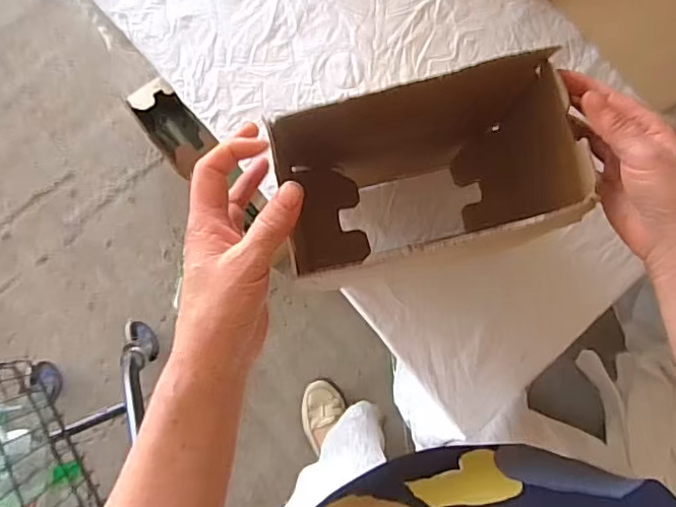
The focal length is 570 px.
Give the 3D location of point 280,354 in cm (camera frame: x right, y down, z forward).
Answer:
(-12.0, 22.2, 137.0)

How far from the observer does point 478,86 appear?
0.462m

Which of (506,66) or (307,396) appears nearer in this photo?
(506,66)

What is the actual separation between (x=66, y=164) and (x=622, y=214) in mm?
1374

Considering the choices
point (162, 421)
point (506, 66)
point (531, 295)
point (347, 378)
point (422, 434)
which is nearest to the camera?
point (162, 421)

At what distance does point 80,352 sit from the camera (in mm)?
1415

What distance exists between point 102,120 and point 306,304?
0.683m

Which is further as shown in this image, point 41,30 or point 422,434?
point 41,30

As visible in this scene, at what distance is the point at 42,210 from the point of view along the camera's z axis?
144.2 cm

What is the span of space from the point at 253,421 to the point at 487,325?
2.829 feet

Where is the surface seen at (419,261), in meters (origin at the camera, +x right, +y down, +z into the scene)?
(0.095, 0.007, 0.642)

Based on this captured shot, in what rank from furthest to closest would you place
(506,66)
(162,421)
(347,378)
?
(347,378) → (506,66) → (162,421)

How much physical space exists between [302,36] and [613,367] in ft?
2.629

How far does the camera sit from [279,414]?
136.3 centimetres

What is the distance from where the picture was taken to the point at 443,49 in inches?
26.43

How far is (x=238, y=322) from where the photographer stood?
1.159 feet

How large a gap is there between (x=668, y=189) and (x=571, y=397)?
106.7 cm

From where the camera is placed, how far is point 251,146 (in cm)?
38.7

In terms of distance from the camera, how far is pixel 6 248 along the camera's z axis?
57.29 inches

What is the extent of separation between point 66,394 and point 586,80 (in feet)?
4.385

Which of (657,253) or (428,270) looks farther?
(428,270)

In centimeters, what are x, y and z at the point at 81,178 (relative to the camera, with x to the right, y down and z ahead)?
(-59.2, -18.7, 143.5)

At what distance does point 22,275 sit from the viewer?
1445 millimetres
